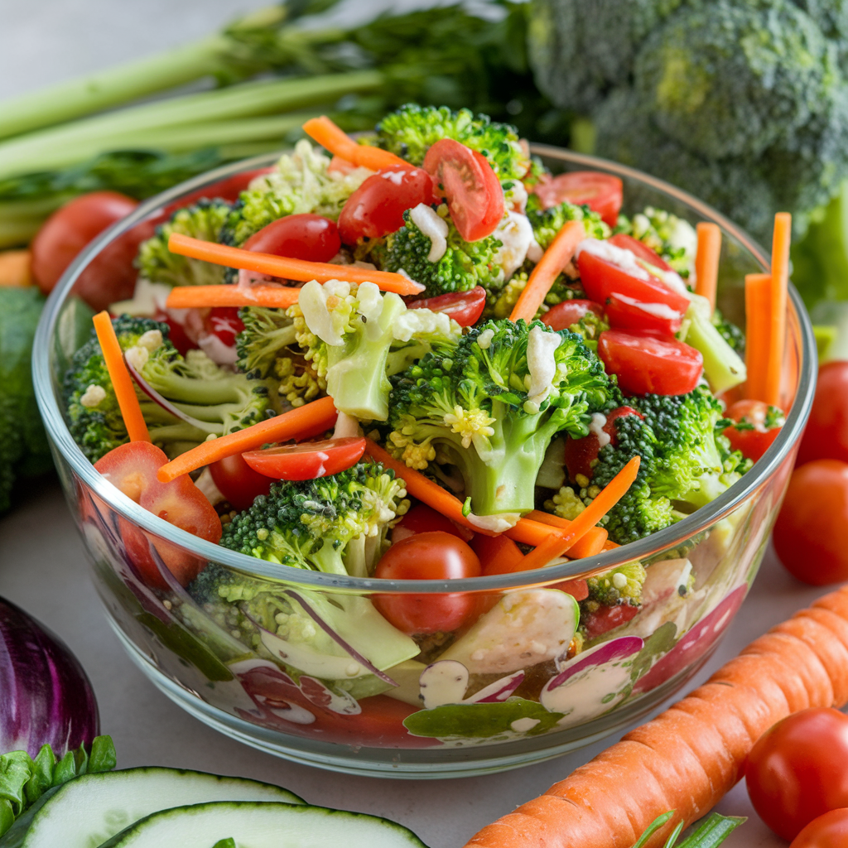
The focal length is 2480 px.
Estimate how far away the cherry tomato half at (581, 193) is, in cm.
68.7
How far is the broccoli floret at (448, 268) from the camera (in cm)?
61.9
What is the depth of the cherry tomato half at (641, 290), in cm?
63.0
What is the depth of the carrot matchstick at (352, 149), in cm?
65.8
